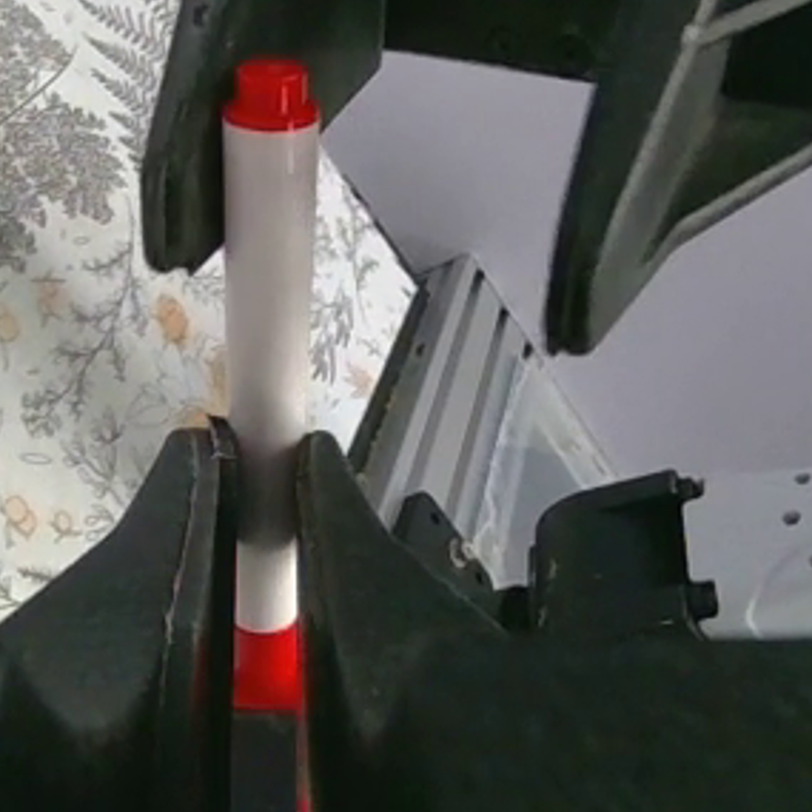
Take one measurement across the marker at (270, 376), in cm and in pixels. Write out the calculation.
Real span ≈ 6.5 cm
Endpoints: (270, 61), (270, 710)
Span in the image = 710 - 61 = 649 px
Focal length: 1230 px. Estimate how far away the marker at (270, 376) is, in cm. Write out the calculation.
Depth = focal length · real span / span in the image = 1230 · 6.5 / 649 = 12.3 cm
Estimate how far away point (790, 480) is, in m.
0.423
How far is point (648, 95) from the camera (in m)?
0.115
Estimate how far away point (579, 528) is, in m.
0.454
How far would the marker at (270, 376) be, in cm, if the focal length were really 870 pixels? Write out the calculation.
Depth = focal length · real span / span in the image = 870 · 6.5 / 649 = 8.7 cm
